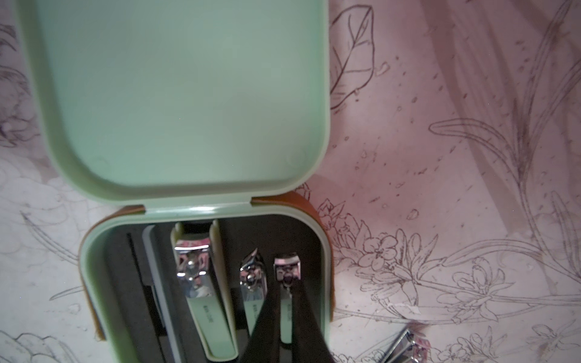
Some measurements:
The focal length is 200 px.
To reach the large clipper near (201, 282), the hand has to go left.
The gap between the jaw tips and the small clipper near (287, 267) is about 1.2 centimeters.
